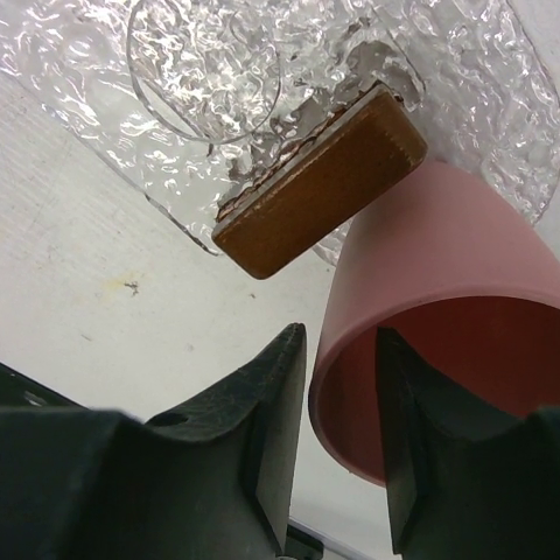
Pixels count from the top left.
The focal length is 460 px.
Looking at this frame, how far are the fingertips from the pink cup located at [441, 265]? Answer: About 5.3 cm straight-line.
